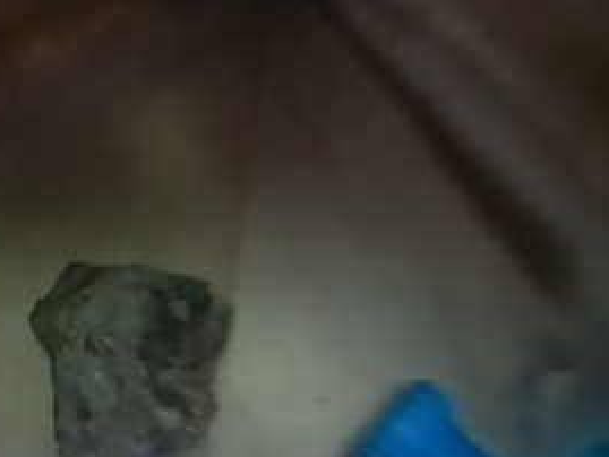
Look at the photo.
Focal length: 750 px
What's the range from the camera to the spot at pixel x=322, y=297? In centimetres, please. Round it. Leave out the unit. 13
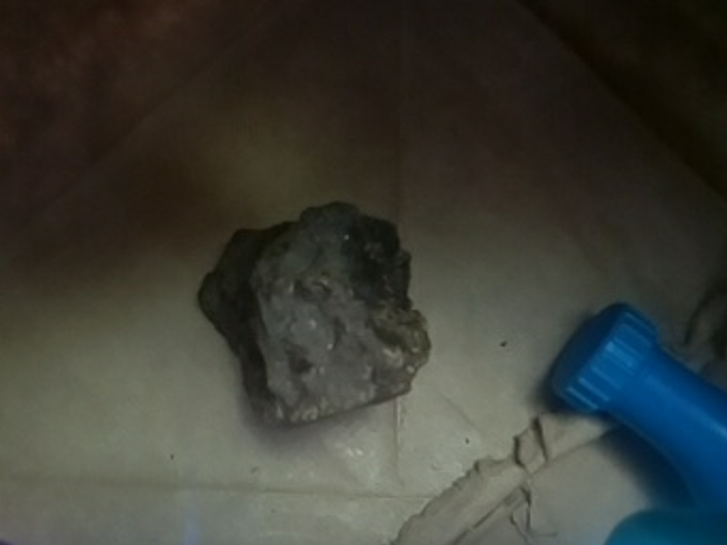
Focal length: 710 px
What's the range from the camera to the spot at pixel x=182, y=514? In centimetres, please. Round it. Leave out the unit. 11
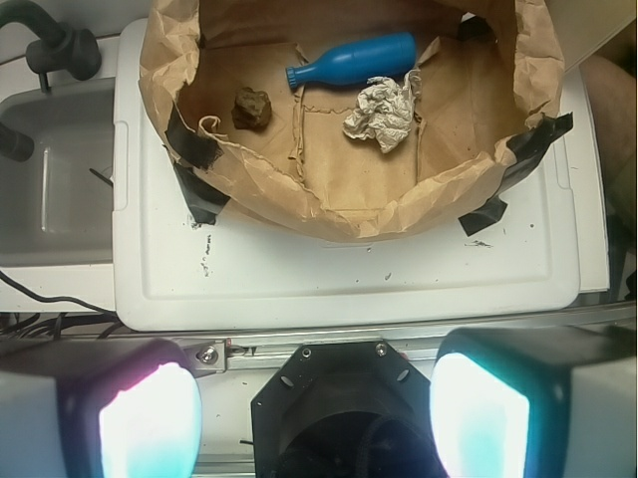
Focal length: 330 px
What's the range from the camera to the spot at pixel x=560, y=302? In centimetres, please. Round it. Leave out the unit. 28
